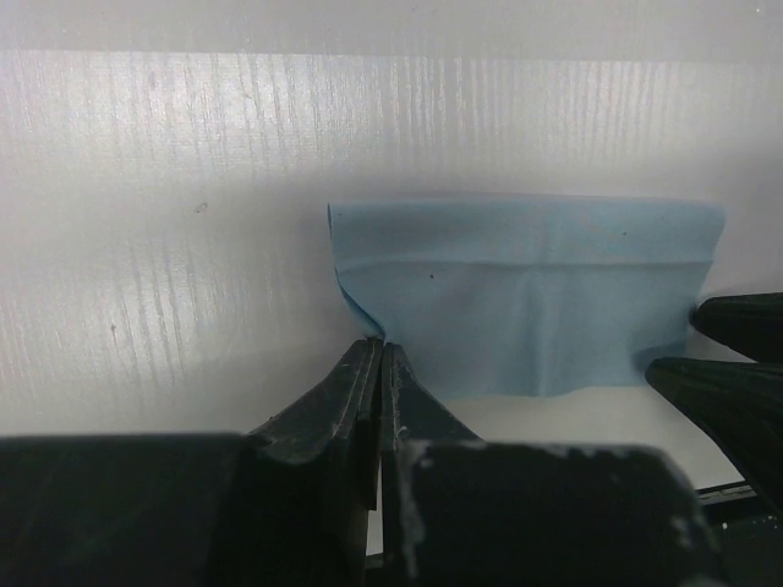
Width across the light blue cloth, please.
71mm
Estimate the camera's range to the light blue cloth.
162mm
